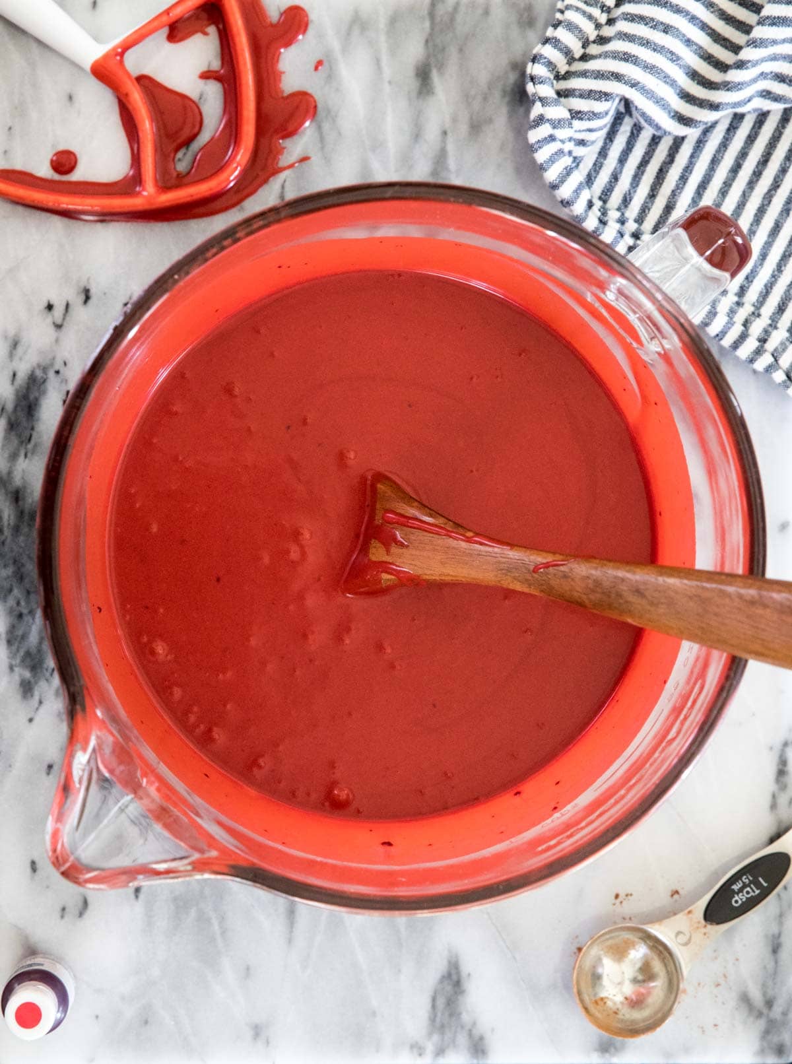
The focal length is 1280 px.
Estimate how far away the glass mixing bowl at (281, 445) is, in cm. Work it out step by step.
Edges: (36, 546), (765, 546)
True span ≈ 26.0 cm
Span in the image = 765 - 36 = 729 px
Distance from the camera = focal length * true span / span in the image = 1280 * 26.0 / 729 = 45.7 cm
